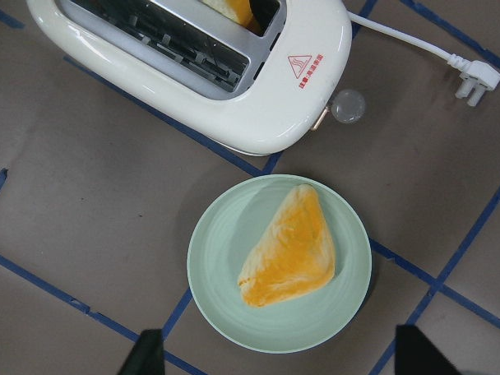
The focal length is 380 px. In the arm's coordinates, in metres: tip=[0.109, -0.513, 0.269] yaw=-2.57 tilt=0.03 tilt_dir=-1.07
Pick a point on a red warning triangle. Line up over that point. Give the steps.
Red warning triangle: pixel (298, 62)
Going straight down, the gripper lands at: (260, 236)
Offset right in the picture ≈ 0.023 m
Offset up in the picture ≈ 0.142 m
Picture right, in the arm's axes = (cos(yaw), sin(yaw)) = (cos(-2.57), sin(-2.57)) = (-0.841, -0.541)
Picture up, in the arm's axes = (-sin(yaw), cos(yaw)) = (0.541, -0.841)
Move = offset right · picture right + offset up · picture up = 0.023 · (-0.841, -0.541) + 0.142 · (0.541, -0.841) = (0.057, -0.132) m
Goal = tip + move = (0.109, -0.513) + (0.057, -0.132) = (0.166, -0.645) m
Length of the move = √(0.057² + (-0.132)²) = 0.144 m
Lined up already (within 0.02 m)? 0.144 ≥ 0.02, so no
